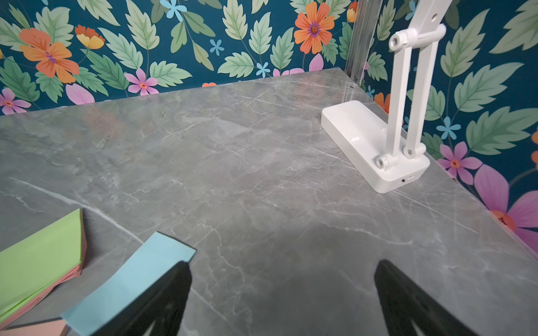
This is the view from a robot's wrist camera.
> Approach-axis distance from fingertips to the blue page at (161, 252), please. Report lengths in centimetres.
6.1 centimetres forward.
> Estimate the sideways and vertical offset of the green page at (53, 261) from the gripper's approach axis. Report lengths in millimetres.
It's 214 millimetres left and 70 millimetres down.
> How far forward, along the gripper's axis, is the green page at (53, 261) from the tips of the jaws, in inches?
2.2 inches or so.
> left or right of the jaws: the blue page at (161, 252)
I'm going with left.
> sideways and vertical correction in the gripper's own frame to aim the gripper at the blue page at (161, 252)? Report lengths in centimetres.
It's 11.2 centimetres left and 6.2 centimetres down.
